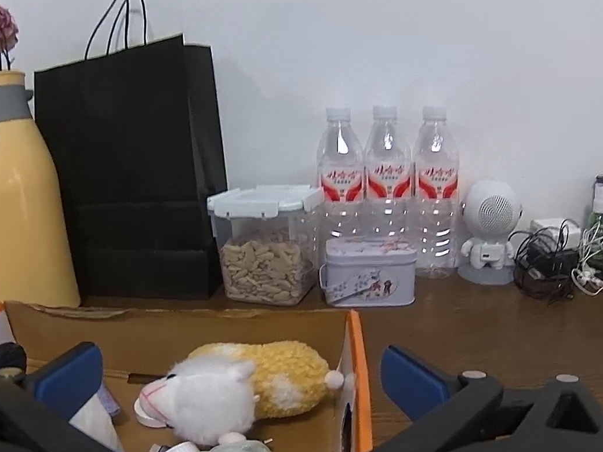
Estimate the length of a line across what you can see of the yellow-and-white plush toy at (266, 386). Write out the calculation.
True span ≈ 5.1 cm
Endpoints: (265, 343), (267, 418)
Apparent span = √((267 - 265)² + (418 - 343)²) = 75 px
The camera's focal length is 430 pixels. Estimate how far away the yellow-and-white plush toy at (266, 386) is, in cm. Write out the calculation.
Depth = focal length · true span / apparent span = 430 · 5.1 / 75 = 29.2 cm
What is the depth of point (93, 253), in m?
0.567
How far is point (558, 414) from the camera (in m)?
0.070
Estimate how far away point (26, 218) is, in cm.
44.9
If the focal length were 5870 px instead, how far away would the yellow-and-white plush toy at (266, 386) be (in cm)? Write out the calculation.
Depth = focal length · true span / apparent span = 5870 · 5.1 / 75 = 399.2 cm
